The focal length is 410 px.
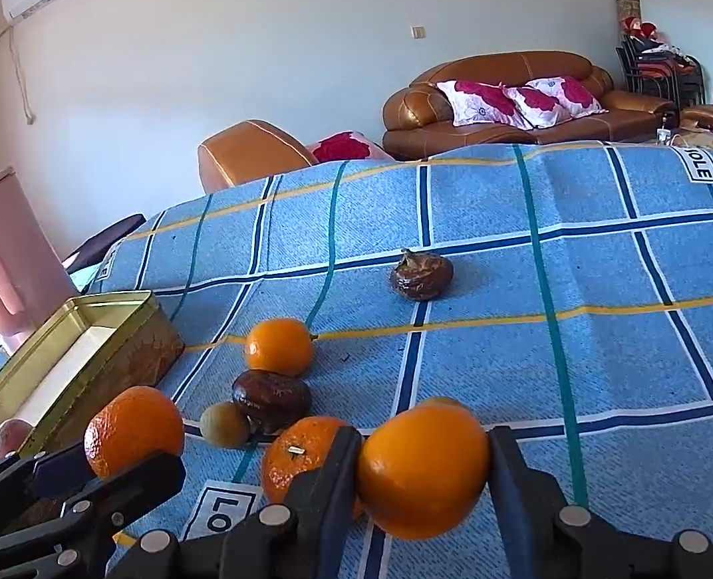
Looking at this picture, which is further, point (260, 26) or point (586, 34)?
point (586, 34)

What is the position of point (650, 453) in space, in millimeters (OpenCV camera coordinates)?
(117, 65, 124)

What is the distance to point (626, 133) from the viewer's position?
2140 millimetres

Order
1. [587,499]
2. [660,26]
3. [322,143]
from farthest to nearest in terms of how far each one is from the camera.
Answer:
[660,26], [322,143], [587,499]

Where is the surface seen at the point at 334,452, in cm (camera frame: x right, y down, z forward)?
(-0.7, 4.2, 10.1)

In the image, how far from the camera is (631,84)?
280.2cm

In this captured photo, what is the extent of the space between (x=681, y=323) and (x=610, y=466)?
107 mm

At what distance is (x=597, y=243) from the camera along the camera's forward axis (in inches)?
9.59

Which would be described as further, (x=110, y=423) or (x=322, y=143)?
(x=322, y=143)

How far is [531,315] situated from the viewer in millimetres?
219

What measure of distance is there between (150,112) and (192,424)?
2437mm

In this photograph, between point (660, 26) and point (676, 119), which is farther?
point (660, 26)

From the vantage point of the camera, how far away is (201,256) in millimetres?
385

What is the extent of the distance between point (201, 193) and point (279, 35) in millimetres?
1075

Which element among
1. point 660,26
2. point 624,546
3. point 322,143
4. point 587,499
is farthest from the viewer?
point 660,26

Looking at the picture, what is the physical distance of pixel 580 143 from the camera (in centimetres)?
28.4

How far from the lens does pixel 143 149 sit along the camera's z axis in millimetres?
2117

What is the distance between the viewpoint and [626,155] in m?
0.256

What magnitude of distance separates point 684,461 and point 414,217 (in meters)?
0.242

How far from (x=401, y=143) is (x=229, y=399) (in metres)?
2.313

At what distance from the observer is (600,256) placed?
0.238 meters

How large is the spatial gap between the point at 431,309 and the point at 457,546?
154 mm

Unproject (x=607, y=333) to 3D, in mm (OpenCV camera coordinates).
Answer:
(133, 21, 187)
